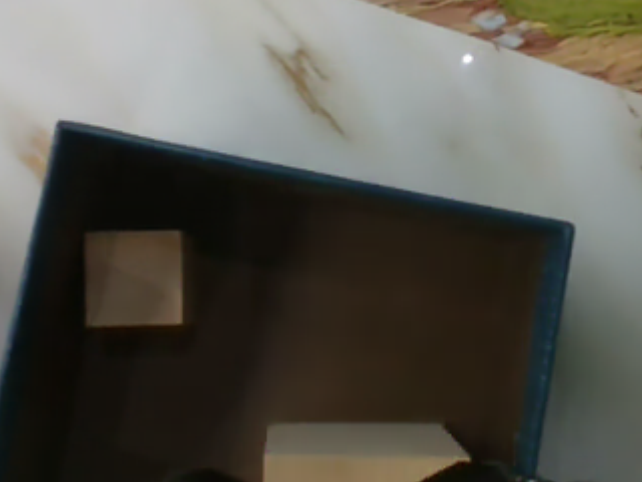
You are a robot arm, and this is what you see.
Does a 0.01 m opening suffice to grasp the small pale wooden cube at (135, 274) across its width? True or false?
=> false
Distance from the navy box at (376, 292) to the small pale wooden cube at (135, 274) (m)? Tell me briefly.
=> Straight line: 0.083 m.
